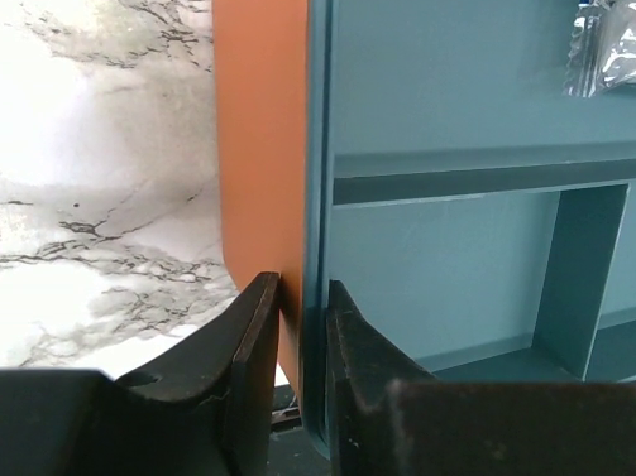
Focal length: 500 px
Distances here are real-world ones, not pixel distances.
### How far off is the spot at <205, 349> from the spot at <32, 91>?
Approx. 15.8cm

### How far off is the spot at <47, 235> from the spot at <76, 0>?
Approx. 9.6cm

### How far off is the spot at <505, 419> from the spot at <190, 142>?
Approx. 21.0cm

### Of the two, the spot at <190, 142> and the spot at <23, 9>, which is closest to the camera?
The spot at <23, 9>

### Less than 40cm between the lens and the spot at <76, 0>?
Yes

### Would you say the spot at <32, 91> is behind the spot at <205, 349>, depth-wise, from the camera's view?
Yes

